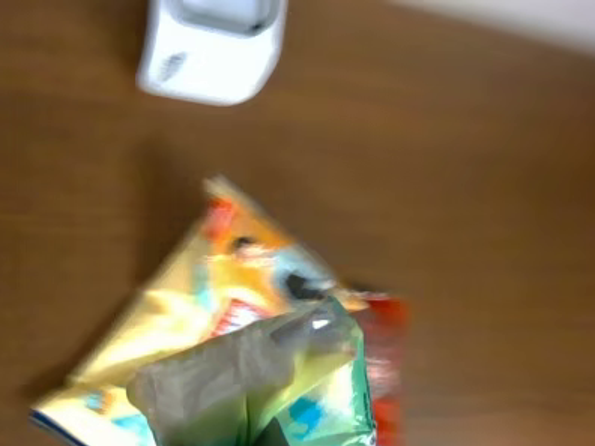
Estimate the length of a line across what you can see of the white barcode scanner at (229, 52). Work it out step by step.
Actual size ≈ 10.2 cm
Opposite edges: (144, 52), (278, 52)
Size in the image = 278 - 144 = 134 px
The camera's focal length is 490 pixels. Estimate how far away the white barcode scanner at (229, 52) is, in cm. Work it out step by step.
Distance = focal length × actual size / size in the image = 490 × 10.2 / 134 = 37.3 cm
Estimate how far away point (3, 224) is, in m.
0.345
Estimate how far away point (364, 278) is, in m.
0.455
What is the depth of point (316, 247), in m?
0.440
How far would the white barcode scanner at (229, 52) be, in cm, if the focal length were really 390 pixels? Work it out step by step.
Distance = focal length × actual size / size in the image = 390 × 10.2 / 134 = 29.7 cm
